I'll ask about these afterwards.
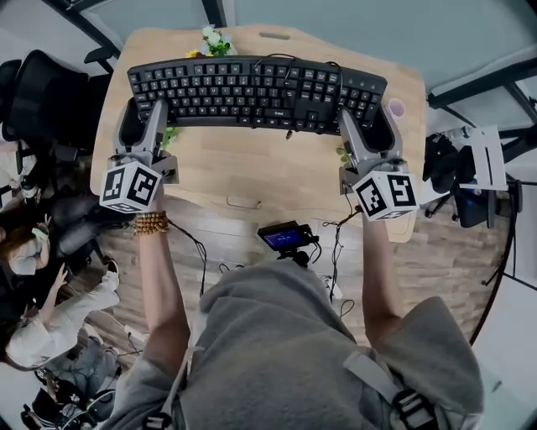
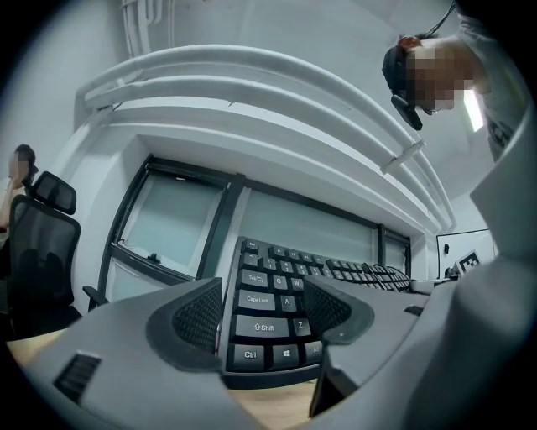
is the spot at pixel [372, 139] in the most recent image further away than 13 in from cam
Yes.
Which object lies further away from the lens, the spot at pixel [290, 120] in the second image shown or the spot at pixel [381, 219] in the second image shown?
The spot at pixel [381, 219] in the second image shown.
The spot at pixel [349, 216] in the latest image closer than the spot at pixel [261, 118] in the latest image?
No.
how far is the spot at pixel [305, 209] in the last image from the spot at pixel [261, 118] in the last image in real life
Around 31.7 in.
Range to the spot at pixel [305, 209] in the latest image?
Around 43.9 in.
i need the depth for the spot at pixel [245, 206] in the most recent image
Around 39.9 in.
